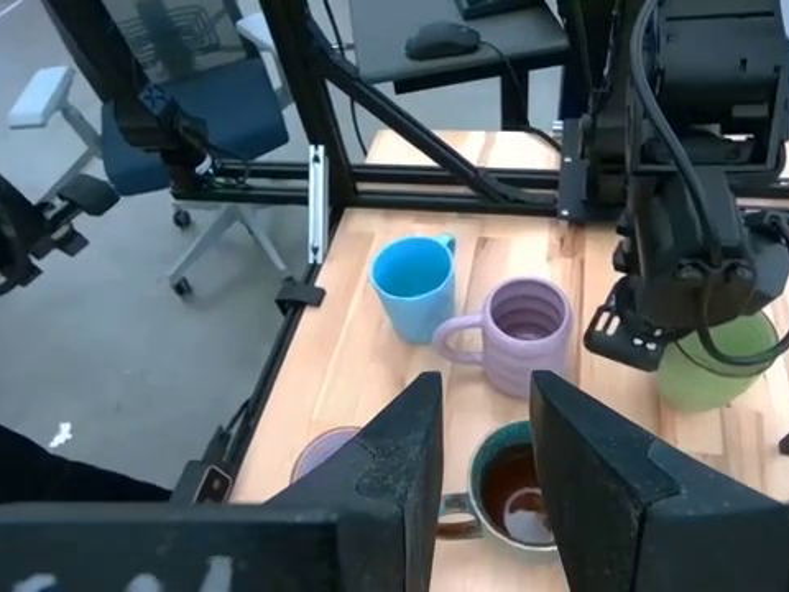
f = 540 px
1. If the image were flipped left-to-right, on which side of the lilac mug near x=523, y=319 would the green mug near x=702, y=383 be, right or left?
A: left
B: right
A
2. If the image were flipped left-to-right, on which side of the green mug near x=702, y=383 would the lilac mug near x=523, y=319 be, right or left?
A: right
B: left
A
